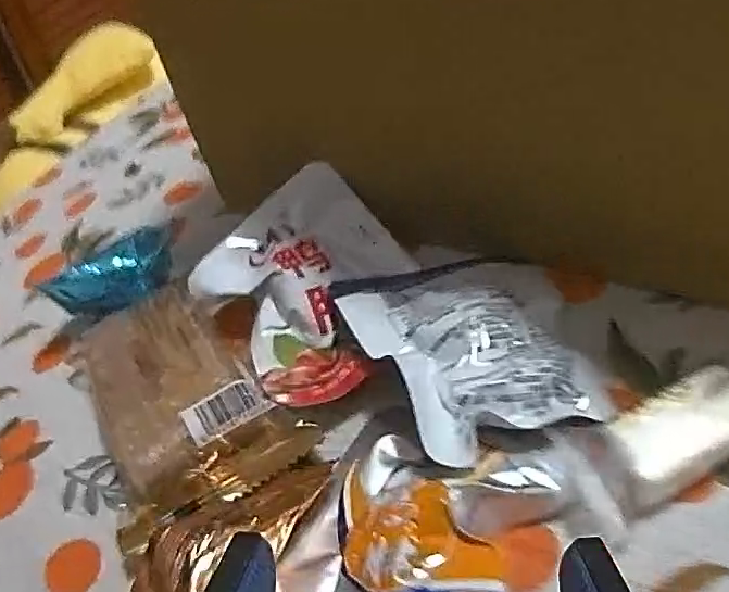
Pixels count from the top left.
From where the camera sits, does pixel (x=75, y=139) lie nearer than pixel (x=443, y=340)? (yes/no) -> no
From where the camera sits, does pixel (x=102, y=62) lie nearer than pixel (x=236, y=388)? (yes/no) -> no
From where the camera sits, does pixel (x=530, y=127) lie nearer than pixel (x=547, y=529)? (yes/no) -> no
